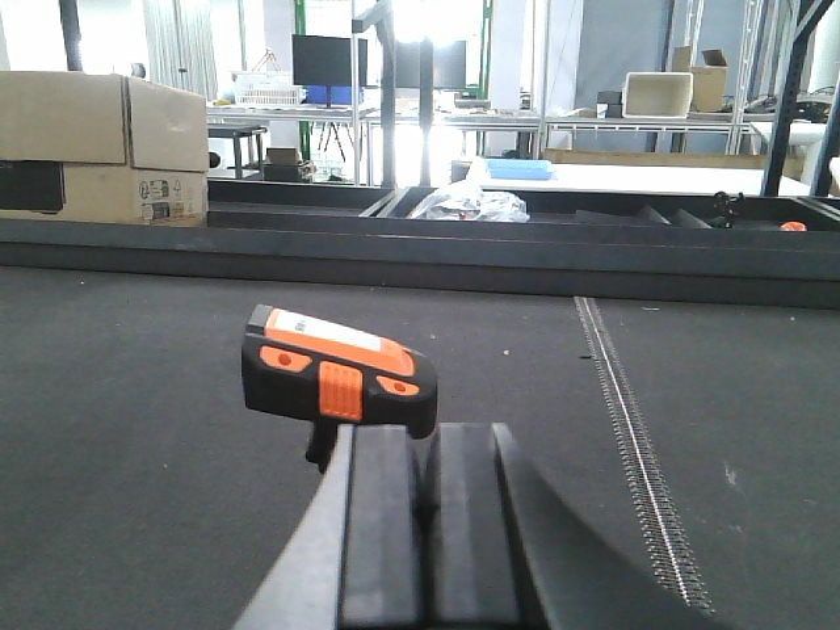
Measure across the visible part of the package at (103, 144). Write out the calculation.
Physical size ≈ 21.6 cm
Endpoints: (100, 220), (106, 76)
Size in pixels = √((106 − 100)² + (220 − 76)²) = 144 px
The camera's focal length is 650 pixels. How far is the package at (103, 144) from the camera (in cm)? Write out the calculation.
Distance from the camera = focal length × physical size / size in pixels = 650 × 21.6 / 144 = 97.5 cm
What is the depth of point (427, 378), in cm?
33.5
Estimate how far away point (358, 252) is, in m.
0.954
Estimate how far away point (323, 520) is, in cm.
9.0
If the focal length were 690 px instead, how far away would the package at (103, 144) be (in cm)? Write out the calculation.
Distance from the camera = focal length × physical size / size in pixels = 690 × 21.6 / 144 = 103.5 cm
